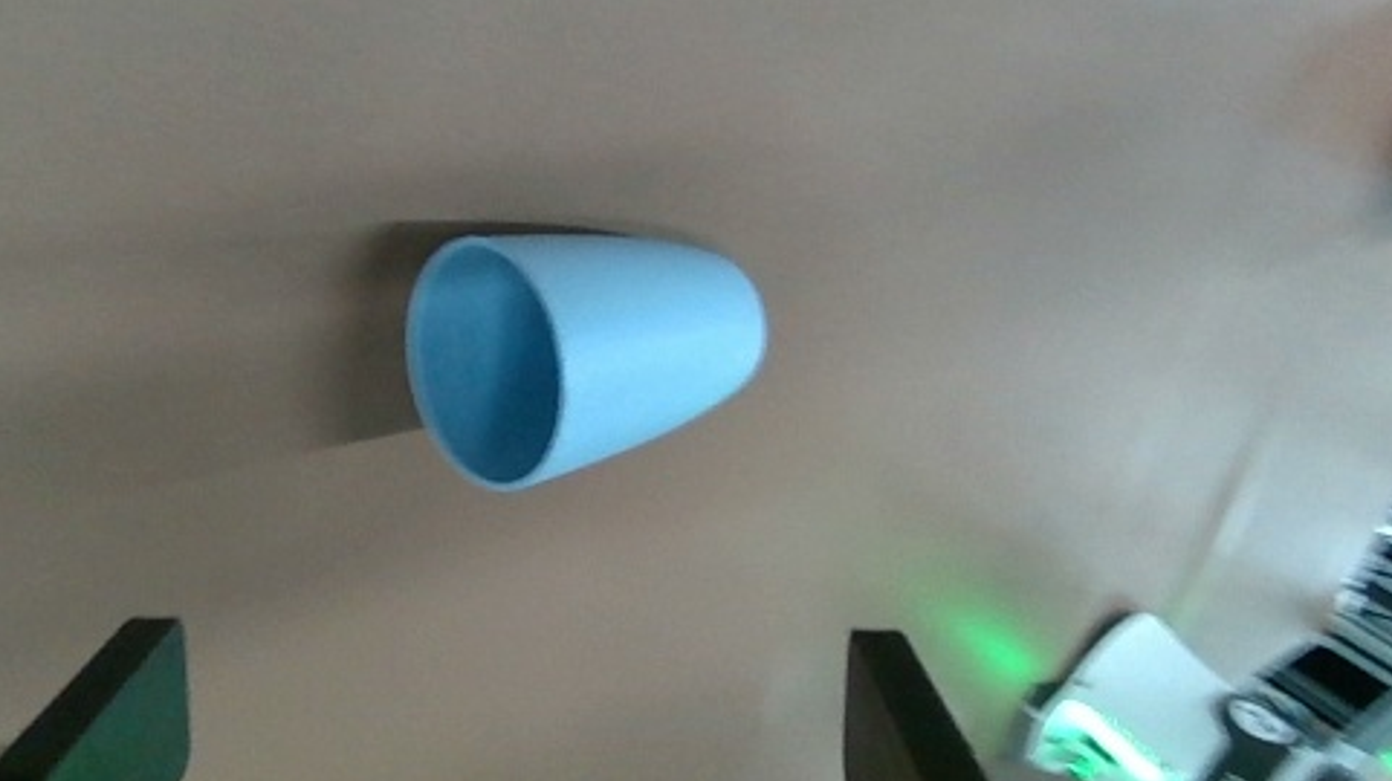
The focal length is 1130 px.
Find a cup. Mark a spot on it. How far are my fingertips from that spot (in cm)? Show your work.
Where the fingertips would meet: at (517, 690), depth ≈ 16.4 cm
Cup: at (658, 339), depth ≈ 33.9 cm
Forward = object depth − fingertip depth = 33.9 − 16.4 = 17.5 cm
Right of the fingertips ≈ 3.2 cm
Down from the fingertips ≈ -4.0 cm
Straight-line distance = √(forward² + right² + down²) = √(17.5² + 3.2² + (-4.0)²) = 18.2 cm
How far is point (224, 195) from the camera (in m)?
0.310
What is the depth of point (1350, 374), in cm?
100.5
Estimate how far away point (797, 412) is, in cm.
51.7
